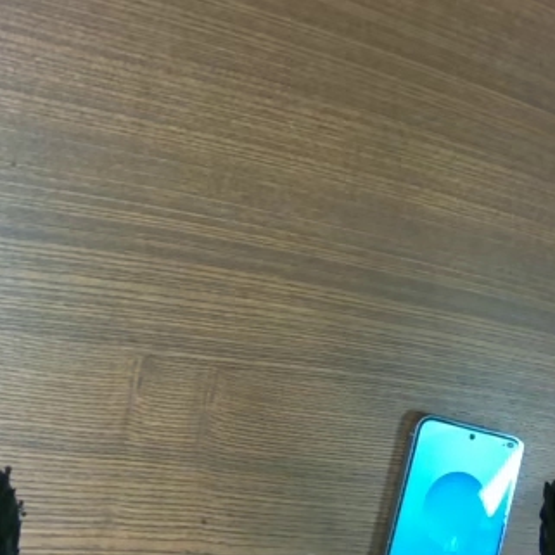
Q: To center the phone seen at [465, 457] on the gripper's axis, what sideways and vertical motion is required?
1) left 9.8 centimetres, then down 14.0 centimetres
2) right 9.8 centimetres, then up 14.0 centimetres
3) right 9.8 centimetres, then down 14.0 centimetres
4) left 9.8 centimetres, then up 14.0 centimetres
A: 3
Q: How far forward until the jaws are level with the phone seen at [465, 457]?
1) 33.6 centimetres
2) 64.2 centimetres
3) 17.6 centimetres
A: 3
